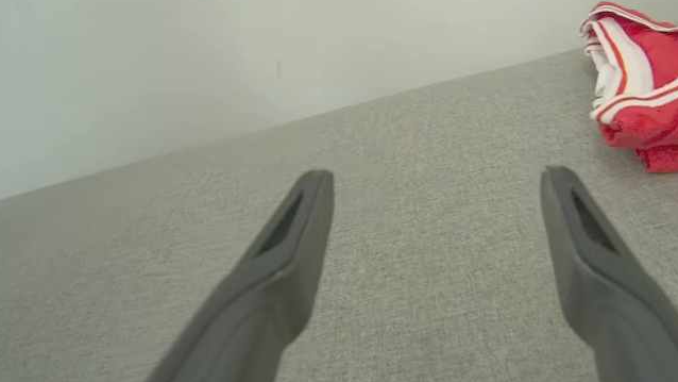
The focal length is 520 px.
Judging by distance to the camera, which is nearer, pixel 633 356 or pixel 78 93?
pixel 633 356

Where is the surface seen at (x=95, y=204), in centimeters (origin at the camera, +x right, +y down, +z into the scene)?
(-16.8, 0.9, 41.0)

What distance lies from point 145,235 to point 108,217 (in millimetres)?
54

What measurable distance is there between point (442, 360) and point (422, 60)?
1.399 feet

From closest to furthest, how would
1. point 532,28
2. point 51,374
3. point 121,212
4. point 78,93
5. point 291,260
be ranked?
point 291,260, point 51,374, point 121,212, point 532,28, point 78,93

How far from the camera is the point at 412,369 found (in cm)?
19.5

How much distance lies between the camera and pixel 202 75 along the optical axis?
1.978ft

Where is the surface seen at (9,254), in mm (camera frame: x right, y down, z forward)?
(-208, 40, 384)

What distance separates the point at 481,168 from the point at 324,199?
0.193m

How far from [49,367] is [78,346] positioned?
0.014 meters

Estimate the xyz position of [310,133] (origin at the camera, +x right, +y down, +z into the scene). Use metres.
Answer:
(-0.020, -0.043, 0.401)

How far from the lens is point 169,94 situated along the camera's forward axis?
0.620 meters

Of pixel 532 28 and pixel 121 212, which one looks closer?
pixel 121 212

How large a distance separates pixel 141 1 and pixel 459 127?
1.288 feet

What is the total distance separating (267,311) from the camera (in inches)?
3.25

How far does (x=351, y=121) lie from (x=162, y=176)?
0.143 m

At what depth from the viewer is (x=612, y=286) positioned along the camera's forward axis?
0.245 ft

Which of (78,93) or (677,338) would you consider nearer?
(677,338)

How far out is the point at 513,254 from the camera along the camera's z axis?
21.9 cm

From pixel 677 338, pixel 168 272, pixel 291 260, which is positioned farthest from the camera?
pixel 168 272

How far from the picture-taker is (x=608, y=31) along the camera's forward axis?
1.018 feet

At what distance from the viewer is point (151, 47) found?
59.3 centimetres

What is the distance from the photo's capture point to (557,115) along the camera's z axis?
301mm
